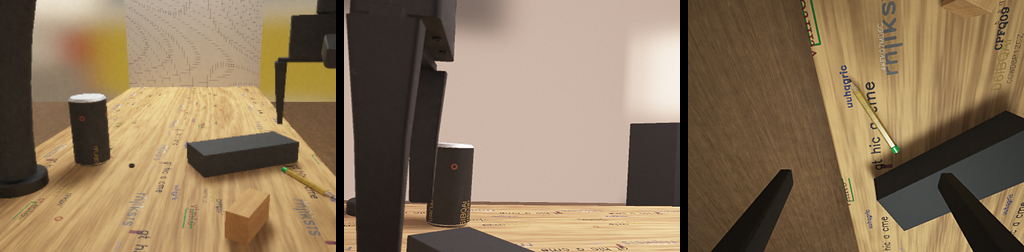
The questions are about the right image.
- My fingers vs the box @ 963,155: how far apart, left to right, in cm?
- Right: 10.9 cm.
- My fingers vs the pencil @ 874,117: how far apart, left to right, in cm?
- Right: 1.3 cm.
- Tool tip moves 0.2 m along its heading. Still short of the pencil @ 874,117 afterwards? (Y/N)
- N.
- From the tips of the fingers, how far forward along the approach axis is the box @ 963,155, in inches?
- 2.2 in.
